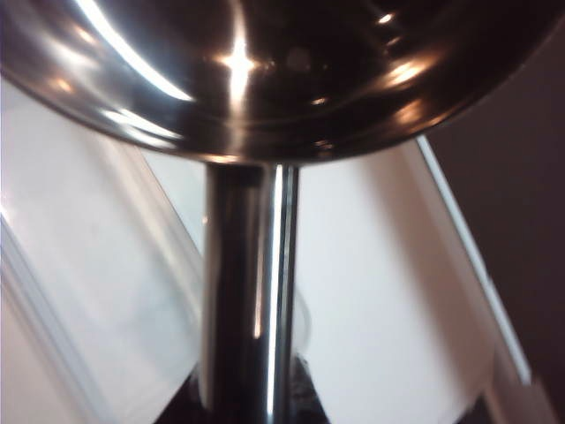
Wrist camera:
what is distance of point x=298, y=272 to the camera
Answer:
Roughly 0.388 m.
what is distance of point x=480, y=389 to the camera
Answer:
Roughly 0.461 m.
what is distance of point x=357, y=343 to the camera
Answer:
Roughly 0.397 m.
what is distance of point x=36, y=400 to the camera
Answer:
Roughly 0.263 m.
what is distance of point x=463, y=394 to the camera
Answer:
Roughly 0.447 m.
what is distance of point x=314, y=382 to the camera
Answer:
Roughly 0.364 m.
